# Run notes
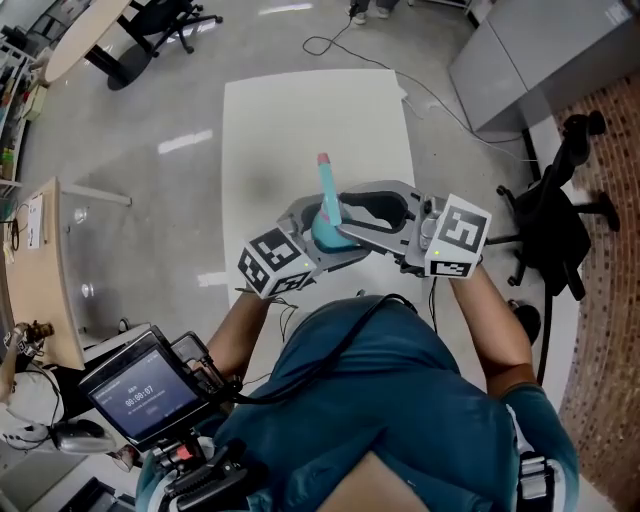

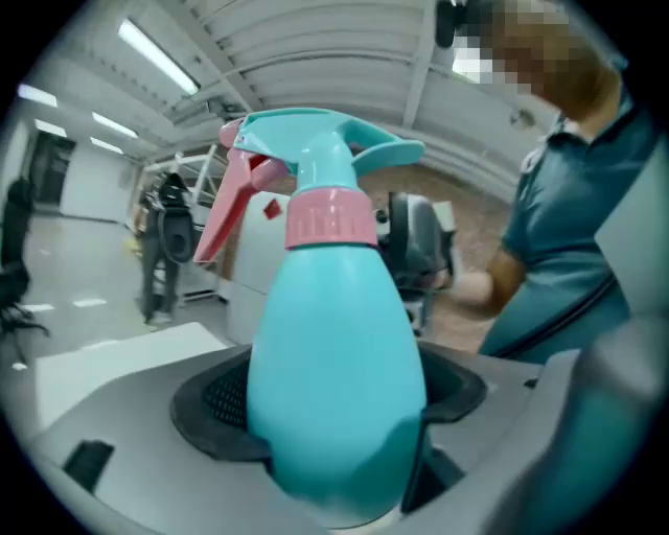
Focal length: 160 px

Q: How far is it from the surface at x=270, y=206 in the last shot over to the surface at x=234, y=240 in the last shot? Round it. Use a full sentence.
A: The segment joining the surface at x=270, y=206 in the last shot and the surface at x=234, y=240 in the last shot has a length of 4 feet.
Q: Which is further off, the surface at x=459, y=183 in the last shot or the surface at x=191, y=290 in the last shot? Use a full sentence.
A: Given the surface at x=459, y=183 in the last shot and the surface at x=191, y=290 in the last shot, the farther one from the lens is the surface at x=191, y=290 in the last shot.
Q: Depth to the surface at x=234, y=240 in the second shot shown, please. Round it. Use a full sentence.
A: The estimated depth of the surface at x=234, y=240 in the second shot shown from the camera is 7 feet.
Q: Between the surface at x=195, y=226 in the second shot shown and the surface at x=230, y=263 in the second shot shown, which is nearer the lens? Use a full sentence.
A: For the surface at x=230, y=263 in the second shot shown versus the surface at x=195, y=226 in the second shot shown, closer to the camera is the surface at x=195, y=226 in the second shot shown.
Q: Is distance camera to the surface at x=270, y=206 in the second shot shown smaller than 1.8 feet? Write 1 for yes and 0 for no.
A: 0
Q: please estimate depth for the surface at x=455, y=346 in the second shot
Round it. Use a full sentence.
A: The camera's distance to the surface at x=455, y=346 in the second shot comes out to 5 feet.
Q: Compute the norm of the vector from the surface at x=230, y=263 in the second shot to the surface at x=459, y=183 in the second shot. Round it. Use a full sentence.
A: The vector from the surface at x=230, y=263 in the second shot to the surface at x=459, y=183 in the second shot has a length of 10 feet.
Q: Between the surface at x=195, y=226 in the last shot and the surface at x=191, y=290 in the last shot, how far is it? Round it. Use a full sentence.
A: The surface at x=195, y=226 in the last shot lies at a distance from the surface at x=191, y=290 in the last shot of about 3 feet.
